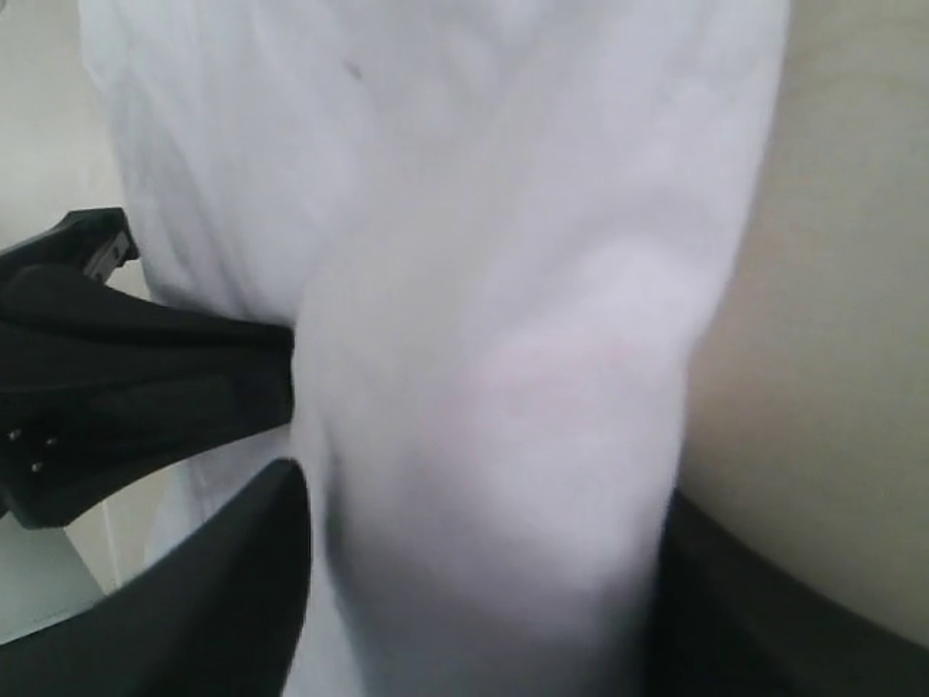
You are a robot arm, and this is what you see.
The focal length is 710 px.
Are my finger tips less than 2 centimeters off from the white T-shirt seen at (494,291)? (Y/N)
N

